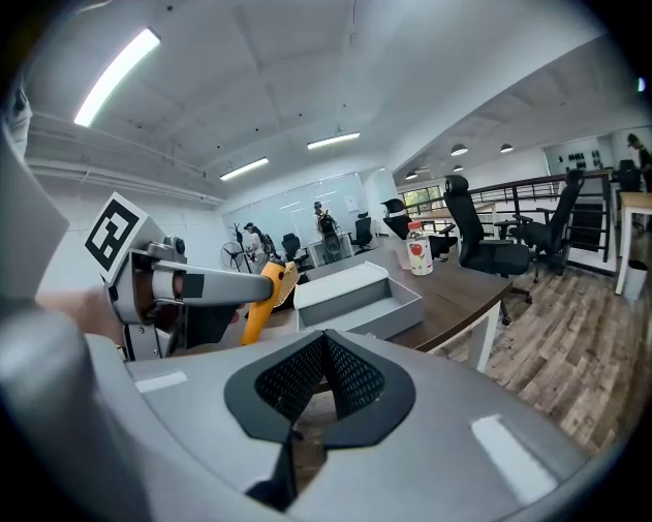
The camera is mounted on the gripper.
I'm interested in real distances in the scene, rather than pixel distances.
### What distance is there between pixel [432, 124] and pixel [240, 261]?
Approx. 5.47m

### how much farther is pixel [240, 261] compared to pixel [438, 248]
Approx. 2.60m

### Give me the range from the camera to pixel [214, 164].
Approx. 3.25m

